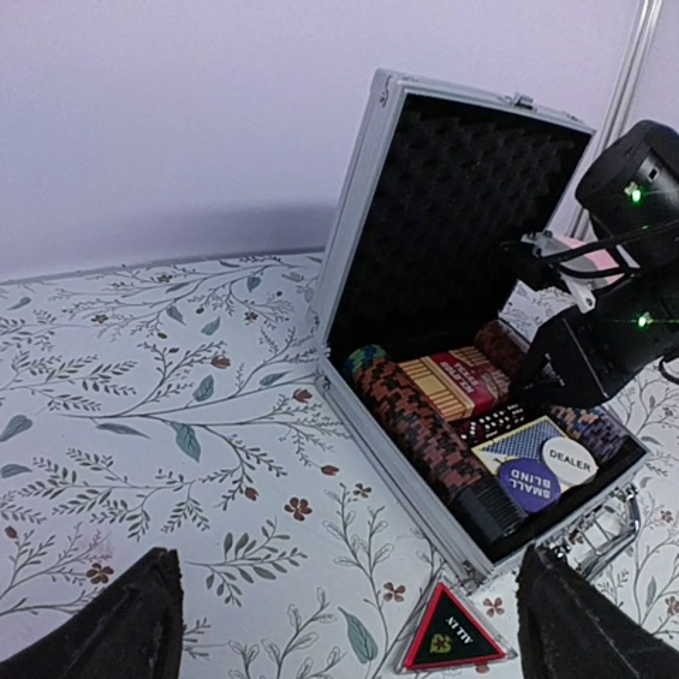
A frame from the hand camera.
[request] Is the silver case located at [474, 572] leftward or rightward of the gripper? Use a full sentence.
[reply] To bring the tool in line with the silver case located at [474, 572], nudge it right.
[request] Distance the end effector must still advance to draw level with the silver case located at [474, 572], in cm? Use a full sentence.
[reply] The remaining forward travel before the fingers are even with the silver case located at [474, 572] is 10.3 cm.
